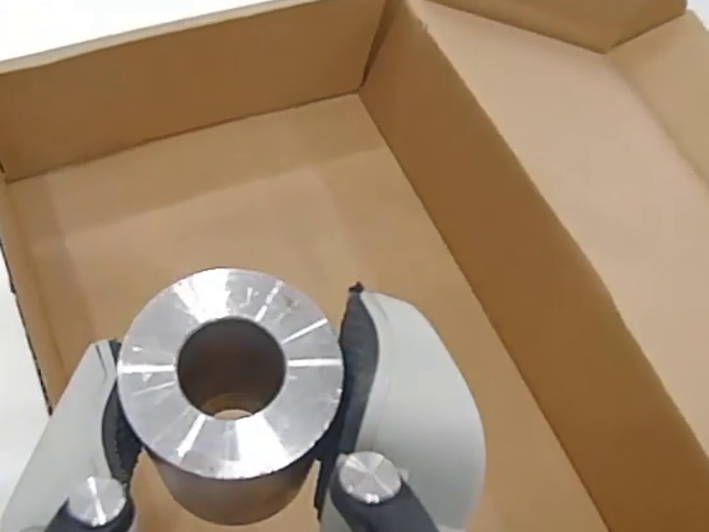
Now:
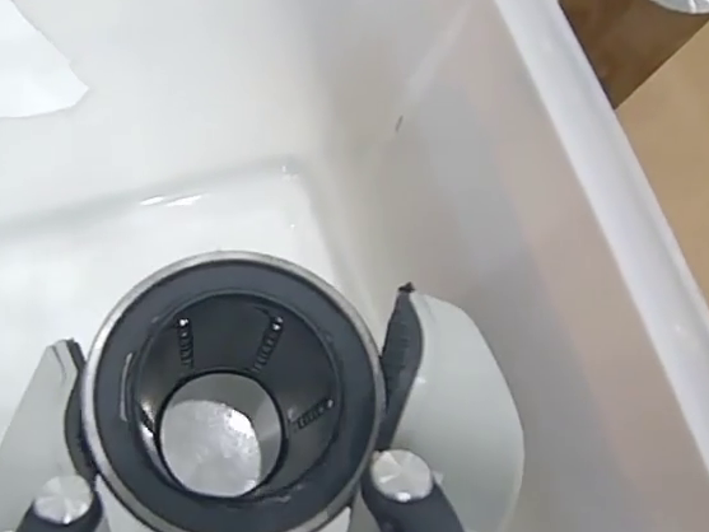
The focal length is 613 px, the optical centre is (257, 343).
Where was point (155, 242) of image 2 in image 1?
out of view
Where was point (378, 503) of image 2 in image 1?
on the gripper
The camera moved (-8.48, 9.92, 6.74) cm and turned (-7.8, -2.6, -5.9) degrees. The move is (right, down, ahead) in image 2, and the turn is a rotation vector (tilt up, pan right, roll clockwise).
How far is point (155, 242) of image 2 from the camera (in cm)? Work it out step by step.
Same point in image 1: out of view, so can't triangulate
Depth ≈ 18.2 cm
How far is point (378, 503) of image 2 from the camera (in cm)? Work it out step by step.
Same point in image 1: it moves with the camera, so can't triangulate
Depth ≈ 8.6 cm
